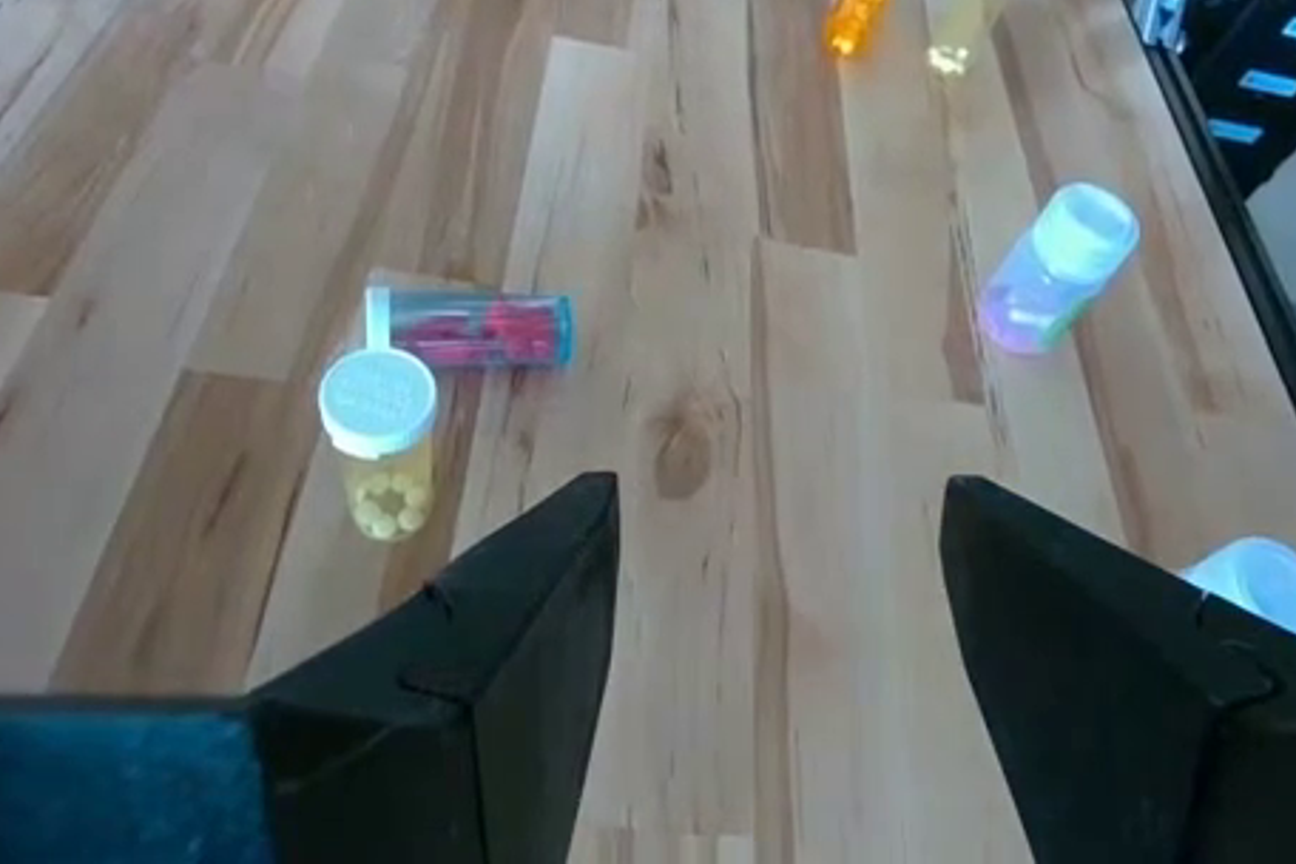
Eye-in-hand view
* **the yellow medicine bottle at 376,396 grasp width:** 2.2 cm
